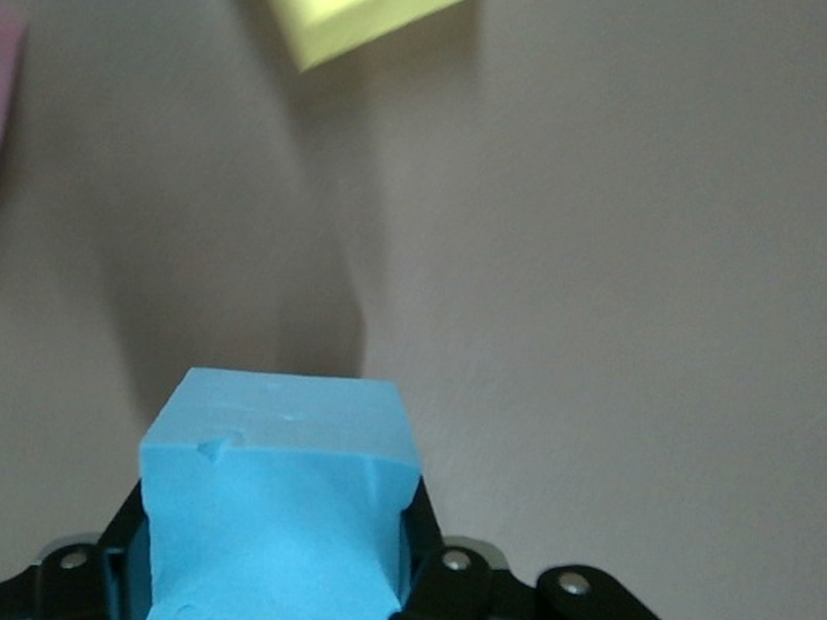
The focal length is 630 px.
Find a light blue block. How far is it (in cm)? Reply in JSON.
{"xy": [280, 479], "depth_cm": 12.9}
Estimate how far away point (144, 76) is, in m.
0.192
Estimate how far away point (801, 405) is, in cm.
22.2
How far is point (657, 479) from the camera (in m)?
0.224
